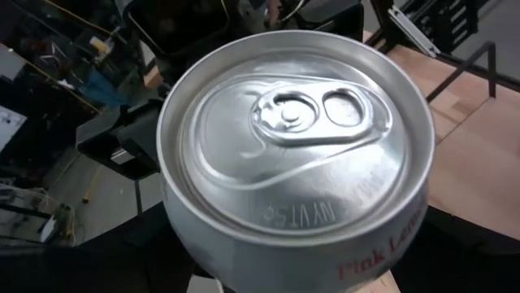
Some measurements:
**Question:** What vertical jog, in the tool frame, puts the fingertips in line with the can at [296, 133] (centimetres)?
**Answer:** up by 3.6

